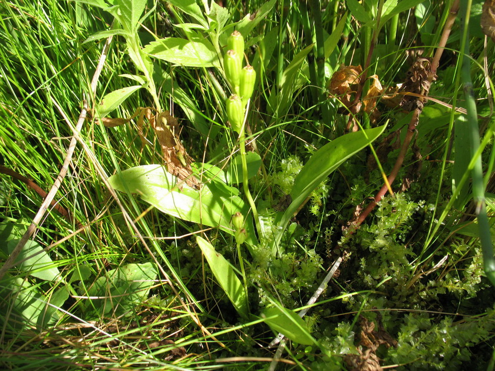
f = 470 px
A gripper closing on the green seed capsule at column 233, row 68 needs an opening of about 0.005 meters.
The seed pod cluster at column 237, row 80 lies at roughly 0.134 meters from the camera.
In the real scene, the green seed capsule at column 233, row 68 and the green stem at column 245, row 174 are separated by 0.036 meters, point to point.
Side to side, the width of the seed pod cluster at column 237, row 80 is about 0.008 meters.
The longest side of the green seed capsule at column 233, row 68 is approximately 0.012 meters.
